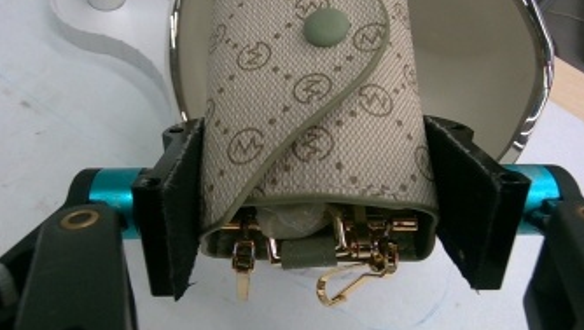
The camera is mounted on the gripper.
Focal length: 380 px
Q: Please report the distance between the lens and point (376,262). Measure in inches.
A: Around 3.6 in.
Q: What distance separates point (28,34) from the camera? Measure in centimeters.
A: Around 20.7 cm.
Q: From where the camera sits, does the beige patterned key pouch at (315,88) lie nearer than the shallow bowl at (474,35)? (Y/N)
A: Y.
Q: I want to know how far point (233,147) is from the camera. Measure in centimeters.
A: Around 9.0 cm.
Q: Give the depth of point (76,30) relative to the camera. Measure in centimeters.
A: Around 20.1 cm.
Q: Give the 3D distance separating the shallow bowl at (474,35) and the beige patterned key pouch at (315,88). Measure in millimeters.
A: Around 75 mm.
